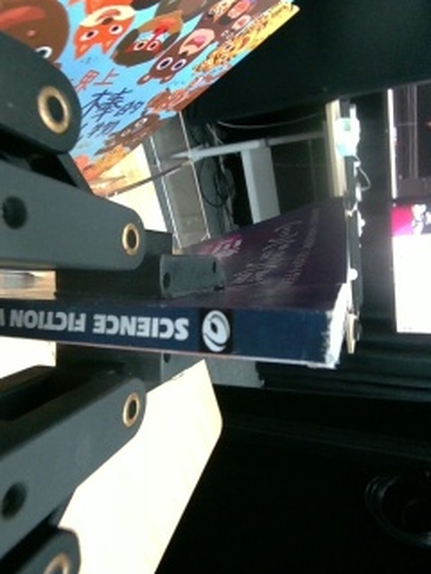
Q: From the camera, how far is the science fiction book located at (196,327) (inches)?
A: Roughly 2.5 inches.
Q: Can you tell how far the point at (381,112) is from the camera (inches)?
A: Roughly 63.4 inches.
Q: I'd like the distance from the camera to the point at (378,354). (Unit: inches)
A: Roughly 94.7 inches.
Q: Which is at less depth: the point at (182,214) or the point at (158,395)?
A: The point at (182,214).
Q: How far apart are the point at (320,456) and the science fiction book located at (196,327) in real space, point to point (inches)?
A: Roughly 65.5 inches.
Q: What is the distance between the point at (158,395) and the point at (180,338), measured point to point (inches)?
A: Roughly 20.5 inches.
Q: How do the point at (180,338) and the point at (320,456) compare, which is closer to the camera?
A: The point at (180,338).
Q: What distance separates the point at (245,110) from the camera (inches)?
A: Roughly 59.5 inches.
